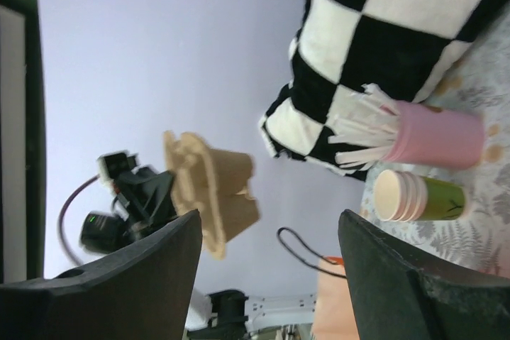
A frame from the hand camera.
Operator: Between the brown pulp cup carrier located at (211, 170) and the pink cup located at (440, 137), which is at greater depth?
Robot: The pink cup.
